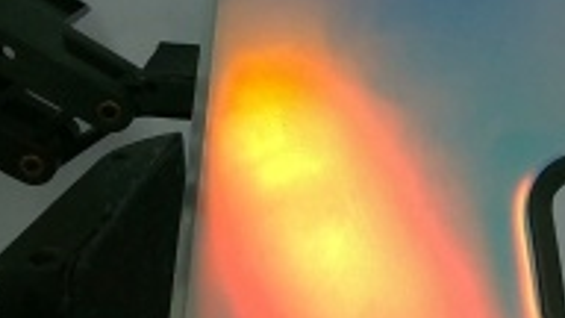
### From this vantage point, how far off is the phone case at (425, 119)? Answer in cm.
Approximately 8.4 cm

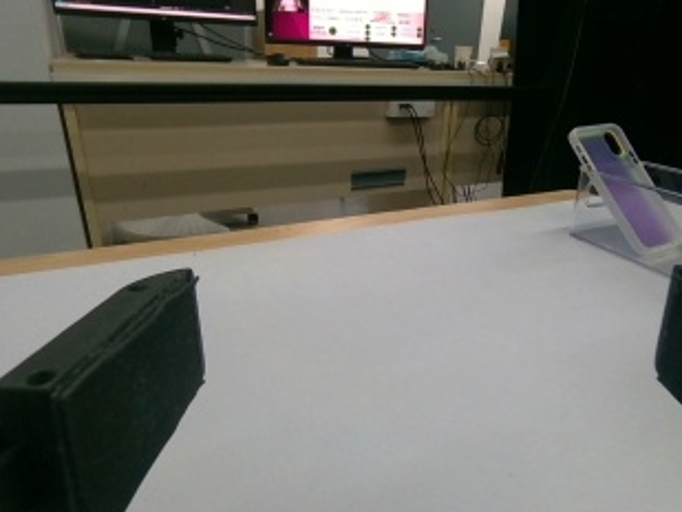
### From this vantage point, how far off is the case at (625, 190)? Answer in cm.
Approximately 42.9 cm

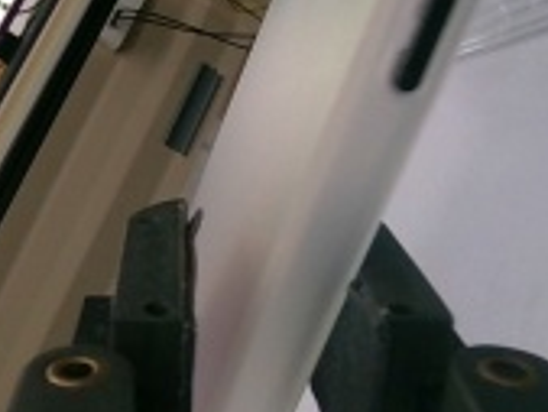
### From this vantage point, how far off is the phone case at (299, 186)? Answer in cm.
Approximately 8.3 cm

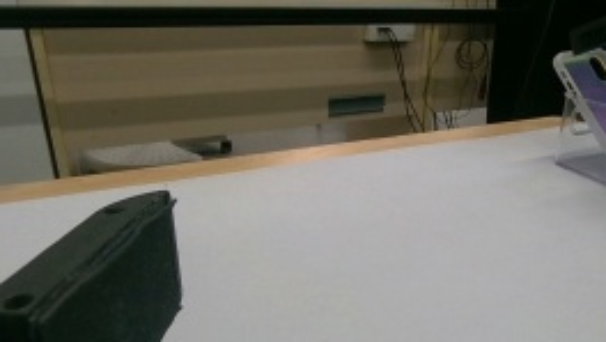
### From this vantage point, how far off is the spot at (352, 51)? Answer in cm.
Approximately 160.2 cm

